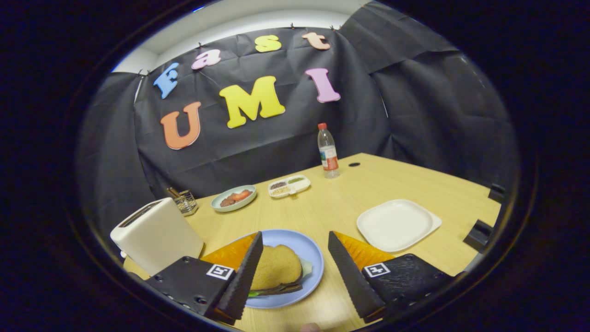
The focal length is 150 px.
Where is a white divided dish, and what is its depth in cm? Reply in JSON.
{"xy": [296, 187], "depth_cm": 54.4}
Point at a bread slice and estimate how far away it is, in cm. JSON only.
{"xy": [279, 272], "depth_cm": 15.1}
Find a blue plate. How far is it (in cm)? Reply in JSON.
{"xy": [275, 236], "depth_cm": 26.8}
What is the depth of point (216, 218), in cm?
44.1
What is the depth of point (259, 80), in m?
0.758
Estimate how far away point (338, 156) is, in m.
0.955
